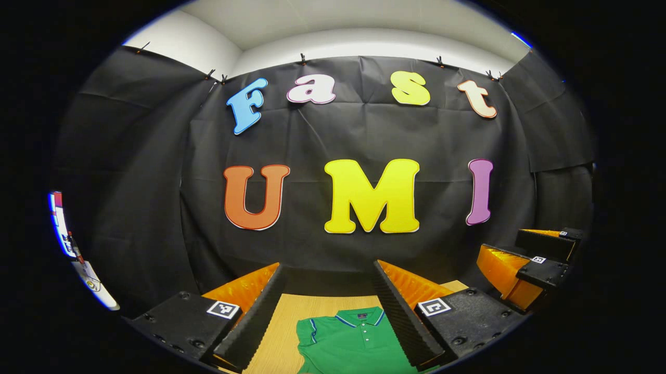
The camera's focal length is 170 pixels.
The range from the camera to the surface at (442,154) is 21.9 inches.
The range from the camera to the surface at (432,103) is 22.8 inches.
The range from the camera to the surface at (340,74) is 24.9 inches.
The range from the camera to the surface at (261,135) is 24.6 inches.
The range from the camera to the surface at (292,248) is 21.9 inches.
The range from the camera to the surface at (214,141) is 24.7 inches.
